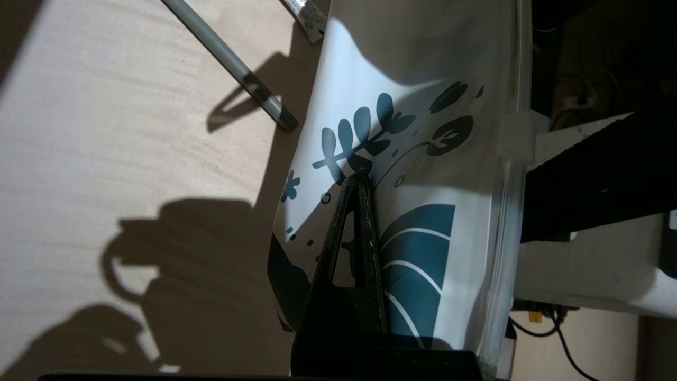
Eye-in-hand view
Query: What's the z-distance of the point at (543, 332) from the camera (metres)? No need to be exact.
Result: 0.49m
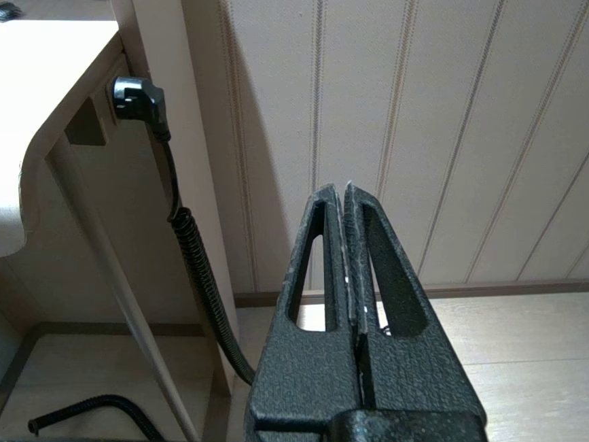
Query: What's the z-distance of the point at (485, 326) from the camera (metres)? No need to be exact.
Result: 1.02m
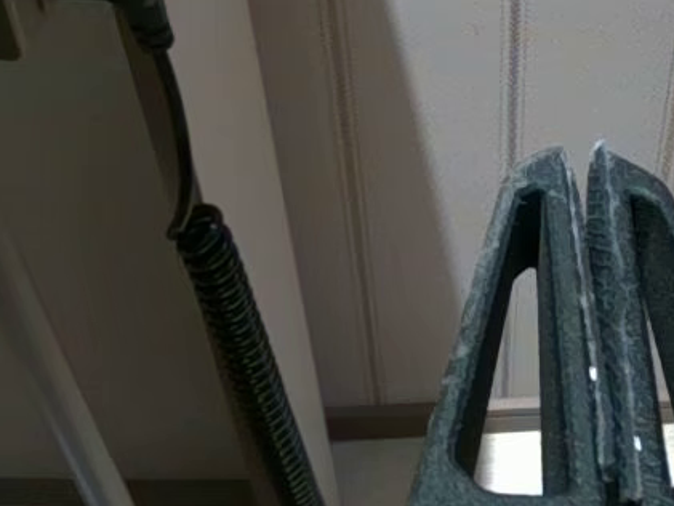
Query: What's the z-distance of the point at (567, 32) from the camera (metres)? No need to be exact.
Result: 0.73m
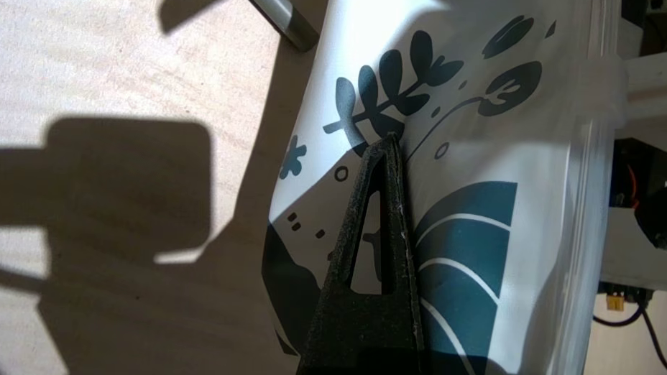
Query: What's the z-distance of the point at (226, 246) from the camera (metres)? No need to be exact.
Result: 0.17m
